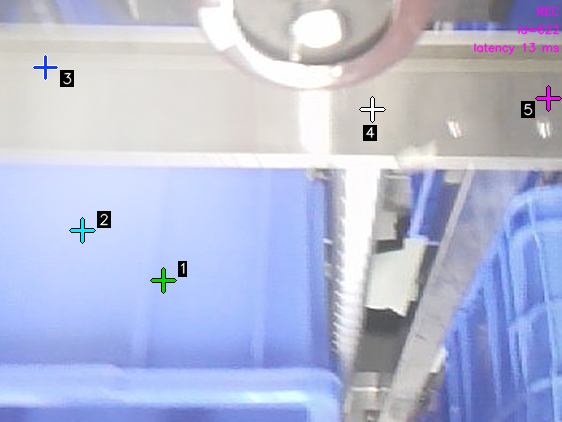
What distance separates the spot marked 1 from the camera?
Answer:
0.479m.
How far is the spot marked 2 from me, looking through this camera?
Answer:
0.495m.
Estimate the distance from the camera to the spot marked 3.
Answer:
0.525m.
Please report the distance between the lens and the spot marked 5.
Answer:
0.510m.
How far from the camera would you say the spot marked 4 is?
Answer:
0.503m.
